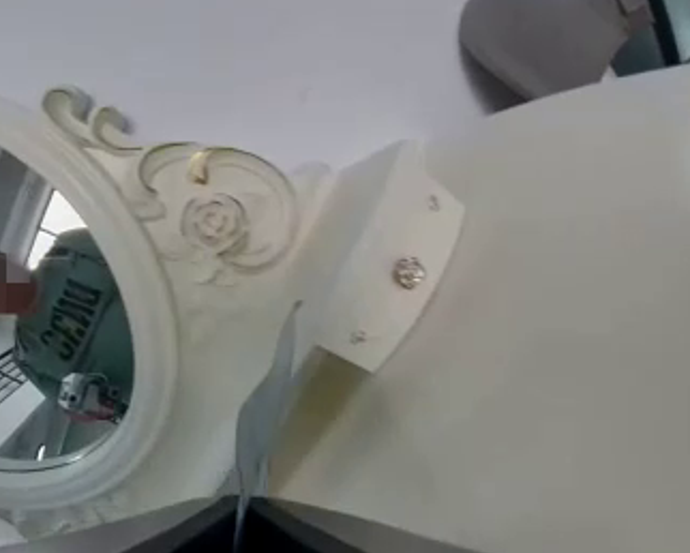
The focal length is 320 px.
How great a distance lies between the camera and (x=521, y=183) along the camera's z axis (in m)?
0.273

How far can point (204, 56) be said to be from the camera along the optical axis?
30.7 centimetres

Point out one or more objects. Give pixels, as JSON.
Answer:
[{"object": "sachet", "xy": [262, 414]}]

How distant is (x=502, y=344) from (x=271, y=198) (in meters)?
0.252

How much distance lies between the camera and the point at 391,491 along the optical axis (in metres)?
0.211

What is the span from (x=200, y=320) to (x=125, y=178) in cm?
17.2

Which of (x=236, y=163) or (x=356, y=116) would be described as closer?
(x=236, y=163)

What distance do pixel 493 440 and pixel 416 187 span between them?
0.191m

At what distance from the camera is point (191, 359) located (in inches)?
12.88

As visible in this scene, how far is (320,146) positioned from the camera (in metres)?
0.363

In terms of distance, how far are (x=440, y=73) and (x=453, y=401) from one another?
16.48 inches

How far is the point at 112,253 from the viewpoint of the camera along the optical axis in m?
0.278

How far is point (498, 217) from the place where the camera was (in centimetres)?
27.7

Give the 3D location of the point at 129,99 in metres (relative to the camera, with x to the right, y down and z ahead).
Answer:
(-0.205, -0.197, 0.276)

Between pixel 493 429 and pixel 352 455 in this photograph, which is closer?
pixel 493 429

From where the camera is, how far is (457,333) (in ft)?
0.825

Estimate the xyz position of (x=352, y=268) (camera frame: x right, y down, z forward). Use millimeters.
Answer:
(6, -6, 260)

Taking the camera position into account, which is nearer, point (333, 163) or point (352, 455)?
point (352, 455)
